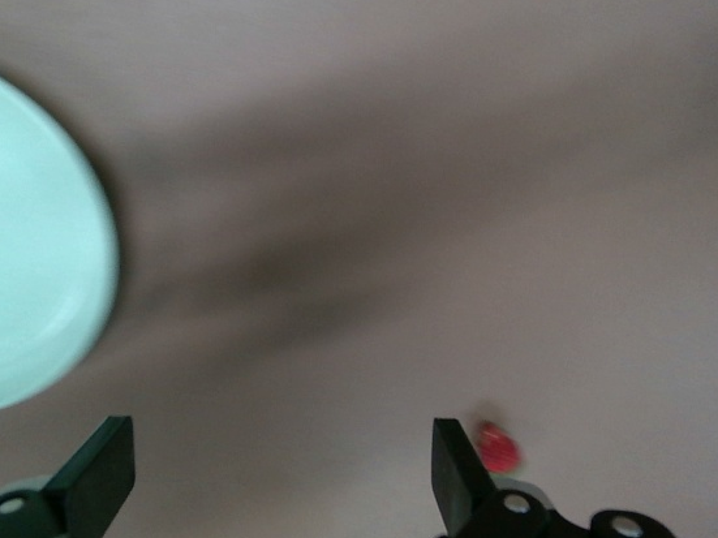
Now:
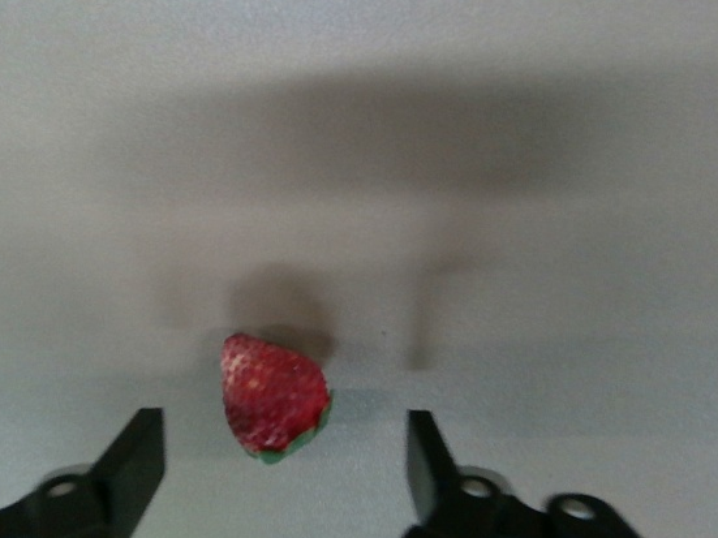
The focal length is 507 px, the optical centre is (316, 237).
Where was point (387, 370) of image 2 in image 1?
[580, 368]
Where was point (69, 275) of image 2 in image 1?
[446, 364]
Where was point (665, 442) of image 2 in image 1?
[688, 366]
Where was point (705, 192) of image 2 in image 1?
[684, 270]
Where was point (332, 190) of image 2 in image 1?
[559, 301]
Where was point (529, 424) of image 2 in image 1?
[637, 374]
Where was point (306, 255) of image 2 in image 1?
[548, 328]
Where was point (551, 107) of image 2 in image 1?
[632, 255]
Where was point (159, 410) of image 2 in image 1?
on the gripper
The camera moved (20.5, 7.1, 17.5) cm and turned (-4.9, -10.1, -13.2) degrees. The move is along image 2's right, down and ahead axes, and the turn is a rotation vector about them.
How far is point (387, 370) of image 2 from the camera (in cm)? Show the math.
Match in image 1: (580, 368)
Lens distortion: small
Corrected for the turn = (580, 368) rotated by (4.9, 10.1, 13.2) degrees = (660, 407)
Shift in x = 660 - 387 = 273 px
Pixels from centre = 660 - 316 = 344 px
Depth = (focal length × move right - pixels from centre × move ahead) / shift = (507 × 20.5 - 344 × 17.5) / 273 = (10393.5 - 6020) / 273 = 4373.5 / 273 = 16.0 cm
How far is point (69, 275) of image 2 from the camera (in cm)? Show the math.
Match in image 1: (446, 364)
Lens distortion: small
Corrected for the turn = (446, 364) rotated by (4.9, 10.1, 13.2) degrees = (513, 363)
Shift in x = 513 - 69 = 444 px
Pixels from centre = 513 - 316 = 197 px
Depth = (focal length × move right - pixels from centre × move ahead) / shift = (507 × 20.5 - 197 × 17.5) / 444 = (10393.5 - 3447.5) / 444 = 6946 / 444 = 15.6 cm
